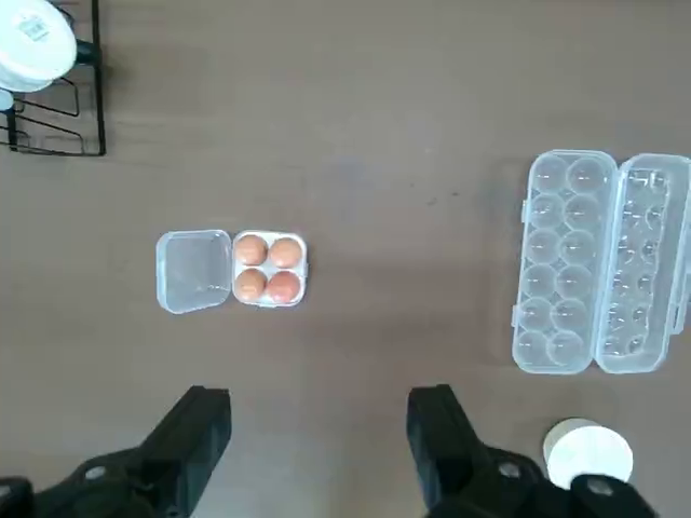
Does point <588, 319> lie beyond 40 cm of the camera? Yes or no?
Yes
What is the Euclidean distance between point <617, 345> and point <352, 308>?
38.3 cm
How far does the camera sit from point <500, 370>?
61.9 cm
What's the depth to point <195, 341>?
63.0 cm
What's the camera's distance to point <617, 345>?
59.3 cm
Estimate the real-world distance between point <463, 267> and point <588, 319>.
18.7 cm
